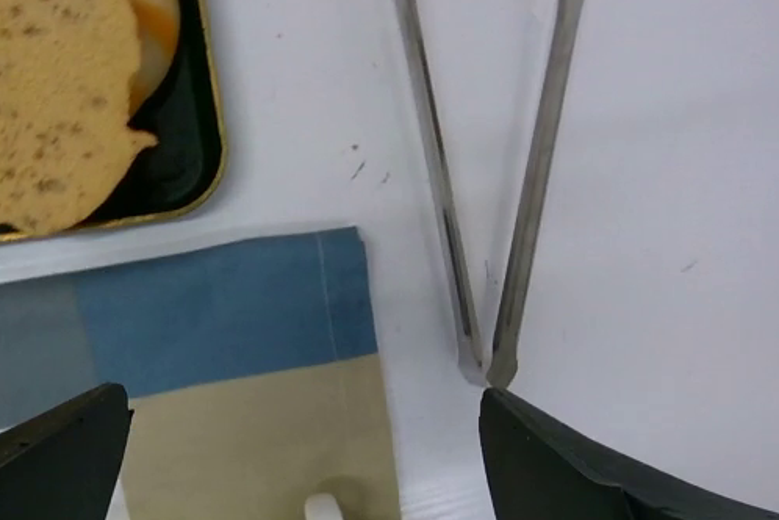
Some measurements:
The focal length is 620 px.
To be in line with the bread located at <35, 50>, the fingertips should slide 10.2 cm to the left.
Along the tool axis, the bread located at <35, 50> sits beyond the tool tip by 13.9 cm.
